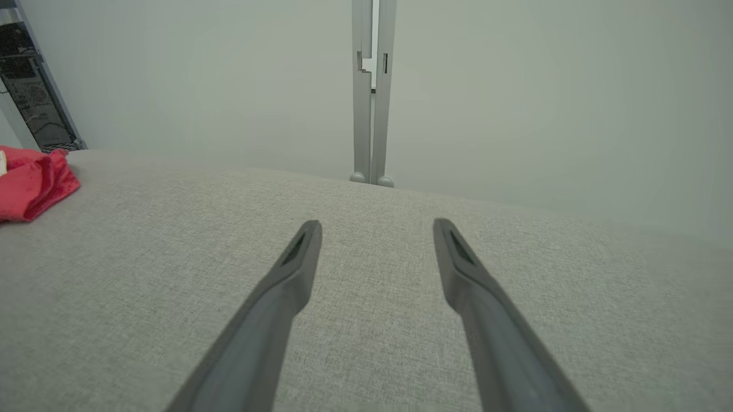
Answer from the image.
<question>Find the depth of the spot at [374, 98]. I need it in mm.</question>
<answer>589</answer>
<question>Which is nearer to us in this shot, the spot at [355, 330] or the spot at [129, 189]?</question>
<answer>spot at [355, 330]</answer>
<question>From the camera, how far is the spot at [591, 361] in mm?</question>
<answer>168</answer>
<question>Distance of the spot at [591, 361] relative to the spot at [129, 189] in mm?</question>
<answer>465</answer>
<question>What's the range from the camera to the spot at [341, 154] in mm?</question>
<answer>671</answer>
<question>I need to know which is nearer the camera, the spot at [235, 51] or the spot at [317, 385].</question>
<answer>spot at [317, 385]</answer>
